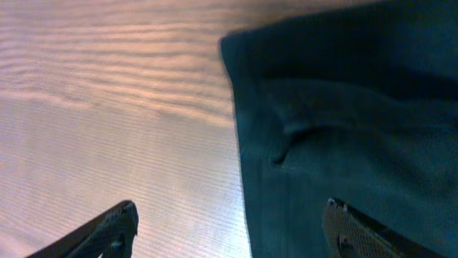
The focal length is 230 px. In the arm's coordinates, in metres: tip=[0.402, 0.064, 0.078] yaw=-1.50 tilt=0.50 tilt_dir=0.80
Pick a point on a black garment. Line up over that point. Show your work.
Black garment: pixel (344, 74)
Spot straight below the gripper: (269, 164)
Offset right in the picture ≈ 0.049 m
Offset up in the picture ≈ 0.066 m
Picture right, in the arm's axes = (cos(yaw), sin(yaw)) = (cos(-1.50), sin(-1.50)) = (0.071, -0.997)
Picture up, in the arm's axes = (-sin(yaw), cos(yaw)) = (0.997, 0.071)
Move = offset right × picture right + offset up × picture up = 0.049 × (0.071, -0.997) + 0.066 × (0.997, 0.071) = (0.069, -0.044) m
New position = tip + move = (0.402, 0.064) + (0.069, -0.044) = (0.471, 0.020) m
Distance to move = √(0.069² + (-0.044)²) = 0.082 m
Lined up to begin with (within 0.02 m)? 0.082 ≥ 0.02, so no
